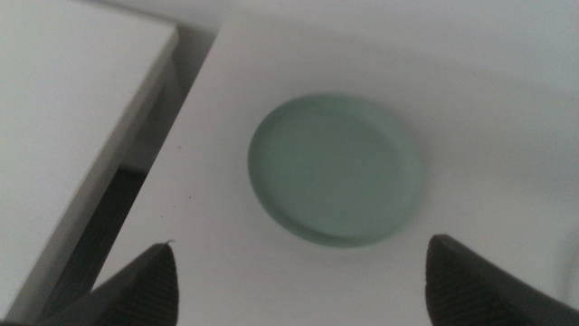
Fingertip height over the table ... 27.5 centimetres
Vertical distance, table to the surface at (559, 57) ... 5.4 centimetres
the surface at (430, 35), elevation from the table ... 3.8 centimetres
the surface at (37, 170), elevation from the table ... 0.0 centimetres
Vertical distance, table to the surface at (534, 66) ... 3.1 centimetres
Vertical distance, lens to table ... 39.2 centimetres
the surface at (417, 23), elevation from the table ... 5.0 centimetres
